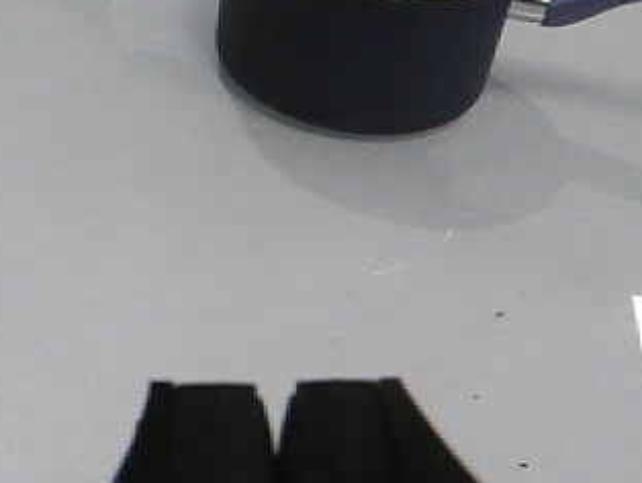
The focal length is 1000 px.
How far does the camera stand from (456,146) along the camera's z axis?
0.553m

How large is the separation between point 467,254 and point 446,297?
0.036 m

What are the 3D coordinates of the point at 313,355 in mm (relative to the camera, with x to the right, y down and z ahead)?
(-3, 46, 412)

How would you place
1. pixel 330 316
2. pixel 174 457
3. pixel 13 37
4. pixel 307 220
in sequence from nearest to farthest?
pixel 174 457
pixel 330 316
pixel 307 220
pixel 13 37

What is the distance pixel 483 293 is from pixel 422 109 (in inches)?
4.81

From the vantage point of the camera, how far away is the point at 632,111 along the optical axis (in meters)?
0.618

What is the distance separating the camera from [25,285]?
412 mm

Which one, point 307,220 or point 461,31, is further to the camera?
point 461,31

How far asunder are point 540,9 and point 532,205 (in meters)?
0.110

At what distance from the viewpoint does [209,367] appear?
397mm

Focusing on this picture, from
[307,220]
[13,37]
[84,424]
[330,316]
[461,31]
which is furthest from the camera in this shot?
[13,37]

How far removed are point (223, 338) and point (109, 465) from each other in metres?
0.077

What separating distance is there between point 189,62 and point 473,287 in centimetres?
21.9

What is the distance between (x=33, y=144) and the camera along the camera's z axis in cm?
48.7

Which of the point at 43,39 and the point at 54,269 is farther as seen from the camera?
the point at 43,39

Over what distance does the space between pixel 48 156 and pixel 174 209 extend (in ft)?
0.233

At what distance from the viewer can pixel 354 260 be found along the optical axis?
0.462 metres

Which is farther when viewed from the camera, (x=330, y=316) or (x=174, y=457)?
(x=330, y=316)

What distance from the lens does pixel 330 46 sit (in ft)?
1.651

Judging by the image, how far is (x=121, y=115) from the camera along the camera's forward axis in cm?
51.8

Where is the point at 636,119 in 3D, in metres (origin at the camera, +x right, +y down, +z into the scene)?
(0.187, -0.073, 0.609)

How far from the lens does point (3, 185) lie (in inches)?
18.02

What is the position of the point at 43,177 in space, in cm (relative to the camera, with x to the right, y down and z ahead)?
(-13.1, -3.0, 46.8)
